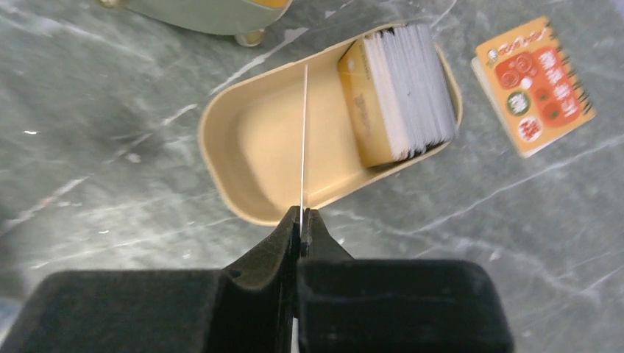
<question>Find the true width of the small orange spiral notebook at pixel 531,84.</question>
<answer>roughly 8.3 centimeters</answer>
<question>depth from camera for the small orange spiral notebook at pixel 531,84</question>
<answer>roughly 28.5 centimeters</answer>
